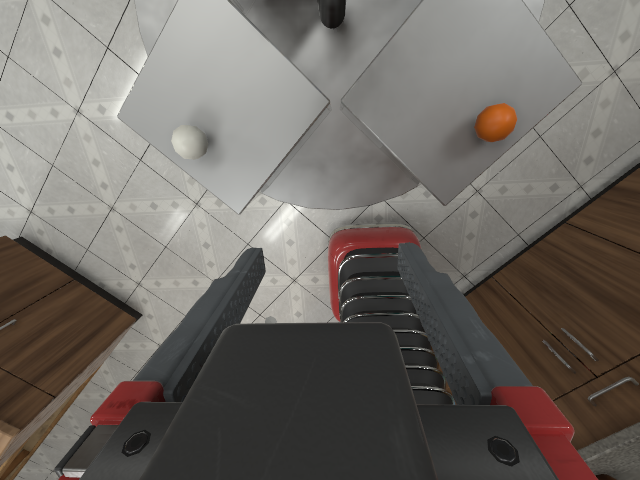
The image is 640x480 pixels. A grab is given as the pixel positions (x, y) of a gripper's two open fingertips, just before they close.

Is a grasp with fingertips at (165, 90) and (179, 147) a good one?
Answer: No

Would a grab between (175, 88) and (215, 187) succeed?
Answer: Yes

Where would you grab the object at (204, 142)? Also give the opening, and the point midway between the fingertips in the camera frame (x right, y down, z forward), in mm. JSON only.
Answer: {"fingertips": [[188, 107], [204, 172]], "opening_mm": 44, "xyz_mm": [-89, -71, 200]}

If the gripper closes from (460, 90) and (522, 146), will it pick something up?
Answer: Yes

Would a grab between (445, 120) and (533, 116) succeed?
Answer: Yes

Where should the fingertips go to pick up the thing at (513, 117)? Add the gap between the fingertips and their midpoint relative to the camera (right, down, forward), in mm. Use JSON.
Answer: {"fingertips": [[481, 157], [494, 85]], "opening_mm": 44, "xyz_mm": [113, -78, 185]}

